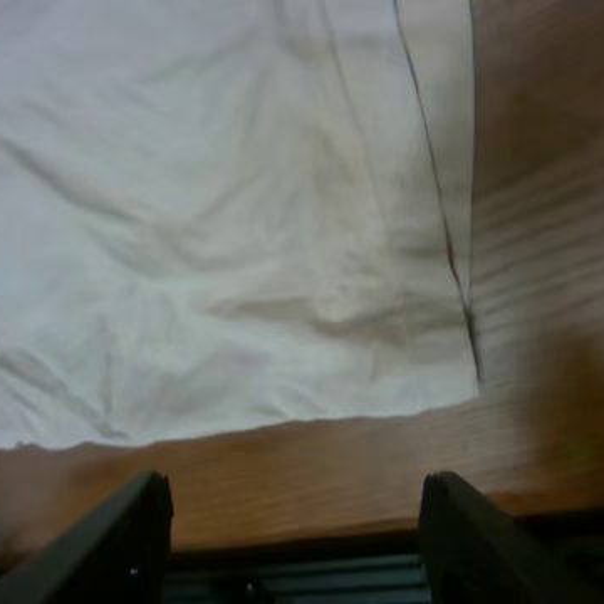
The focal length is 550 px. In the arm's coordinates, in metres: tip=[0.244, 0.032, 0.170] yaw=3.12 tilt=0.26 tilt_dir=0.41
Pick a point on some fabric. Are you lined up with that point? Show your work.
Fabric: pixel (106, 245)
Spot straight below the gripper: (391, 181)
Offset right in the image: about -0.149 m
Offset up in the image: about -0.048 m
Image right, in the arm's axes = (cos(yaw), sin(yaw)) = (cos(3.12), sin(3.12)) = (-1.000, 0.022)
Image up, in the arm's axes = (-sin(yaw), cos(yaw)) = (-0.022, -1.000)
Move = offset right * image right + offset up * image up = -0.149 * (-1.000, 0.022) + (-0.048) * (-0.022, -1.000) = (0.150, 0.045) m
Goal = tip + move = (0.244, 0.032) + (0.150, 0.045) = (0.394, 0.077) m
Distance to move = sqrt(0.150^2 + 0.045^2) = 0.157 m
Lined up (within 0.02 m)? 0.157 >= 0.02, so no
